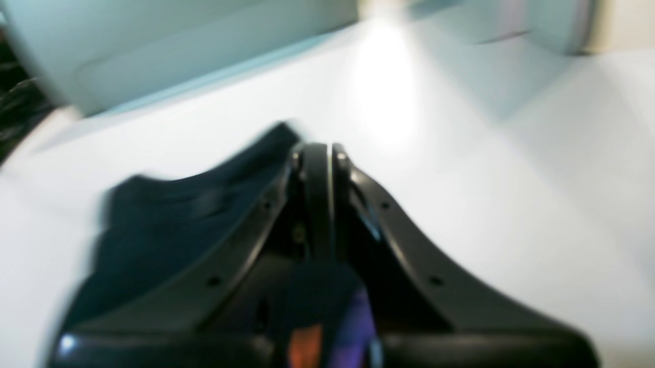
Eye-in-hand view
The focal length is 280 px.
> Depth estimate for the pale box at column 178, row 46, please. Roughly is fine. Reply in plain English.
Close to 64 cm.
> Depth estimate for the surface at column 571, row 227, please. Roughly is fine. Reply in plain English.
Close to 18 cm.
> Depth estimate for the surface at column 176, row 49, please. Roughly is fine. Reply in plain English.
Close to 64 cm.
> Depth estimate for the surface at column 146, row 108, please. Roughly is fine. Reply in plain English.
Close to 61 cm.
